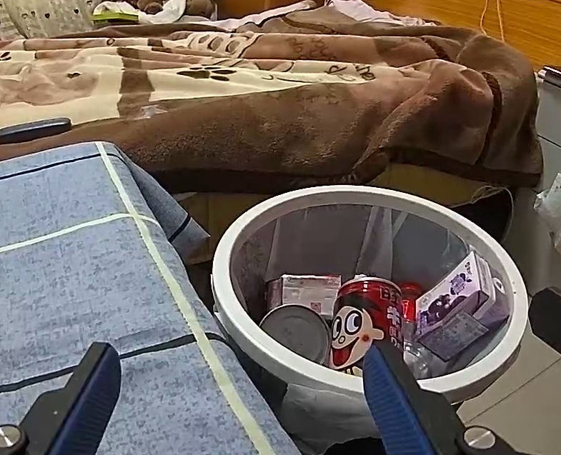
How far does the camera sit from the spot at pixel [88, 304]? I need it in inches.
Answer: 10.6
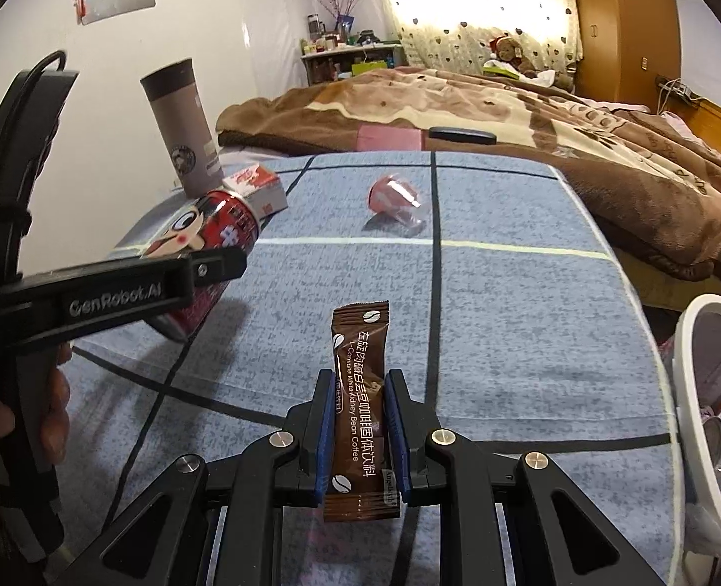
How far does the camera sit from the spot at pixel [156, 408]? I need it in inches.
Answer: 6.0
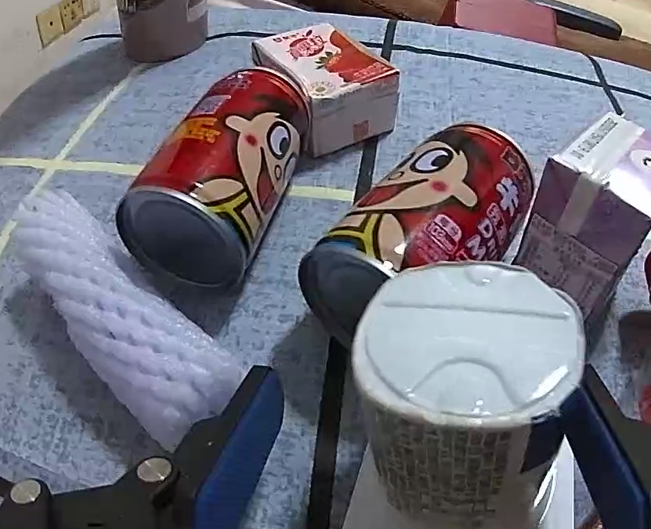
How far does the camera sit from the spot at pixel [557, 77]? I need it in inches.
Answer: 11.4
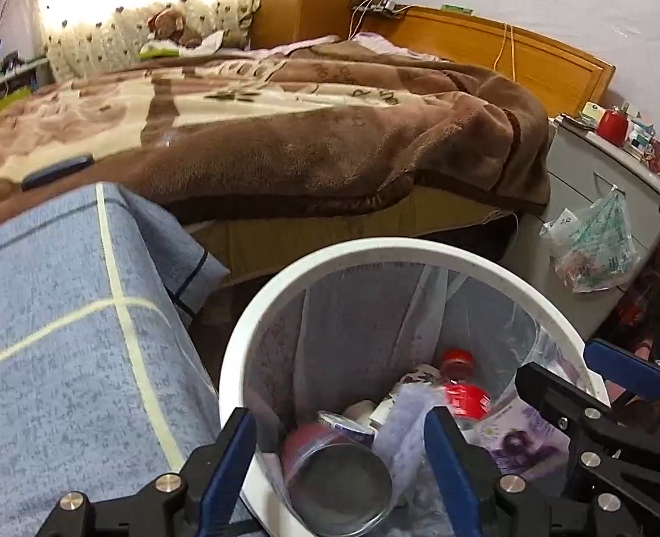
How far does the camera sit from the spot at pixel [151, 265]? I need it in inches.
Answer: 10.8
